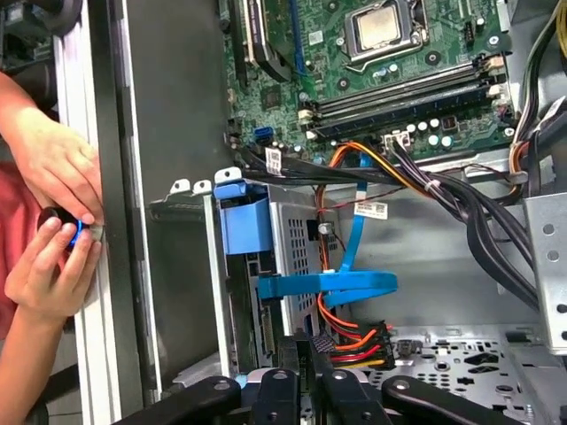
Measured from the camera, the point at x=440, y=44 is 11 inches away.
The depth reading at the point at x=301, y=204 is 10 inches.
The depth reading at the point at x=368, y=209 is 10 inches.
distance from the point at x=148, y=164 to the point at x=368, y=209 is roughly 6 inches
